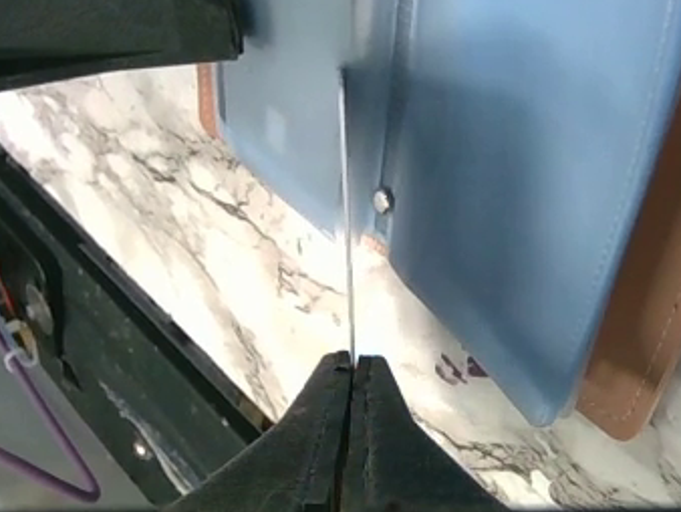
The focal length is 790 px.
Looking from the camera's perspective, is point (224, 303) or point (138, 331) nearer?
point (224, 303)

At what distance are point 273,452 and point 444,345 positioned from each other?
0.110 m

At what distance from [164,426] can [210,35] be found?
0.251 meters

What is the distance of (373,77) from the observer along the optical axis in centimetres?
17.1

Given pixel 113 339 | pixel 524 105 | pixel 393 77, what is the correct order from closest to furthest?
pixel 524 105 → pixel 393 77 → pixel 113 339

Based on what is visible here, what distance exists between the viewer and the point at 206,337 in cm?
31.1

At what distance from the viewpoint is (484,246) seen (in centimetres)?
15.8

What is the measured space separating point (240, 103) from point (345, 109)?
0.044 meters

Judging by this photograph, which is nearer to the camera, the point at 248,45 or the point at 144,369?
the point at 248,45

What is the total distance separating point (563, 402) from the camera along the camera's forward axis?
148 millimetres

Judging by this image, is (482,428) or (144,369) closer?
(482,428)

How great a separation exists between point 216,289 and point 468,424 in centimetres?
11.9

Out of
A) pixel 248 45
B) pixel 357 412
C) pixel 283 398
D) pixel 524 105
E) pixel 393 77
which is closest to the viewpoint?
pixel 357 412

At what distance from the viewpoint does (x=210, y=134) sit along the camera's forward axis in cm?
25.2

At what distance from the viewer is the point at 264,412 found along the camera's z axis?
0.296 metres

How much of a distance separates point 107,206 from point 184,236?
0.210ft

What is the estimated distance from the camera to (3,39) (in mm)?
183

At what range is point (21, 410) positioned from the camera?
0.624 m

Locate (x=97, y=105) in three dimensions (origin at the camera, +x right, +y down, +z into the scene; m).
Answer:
(-0.094, -0.058, 0.314)

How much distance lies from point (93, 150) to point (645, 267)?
25.1cm

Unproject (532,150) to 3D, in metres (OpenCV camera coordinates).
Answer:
(0.034, -0.019, 0.138)

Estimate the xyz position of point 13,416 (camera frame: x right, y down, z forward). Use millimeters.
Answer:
(-265, 130, 654)

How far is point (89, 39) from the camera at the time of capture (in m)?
0.183
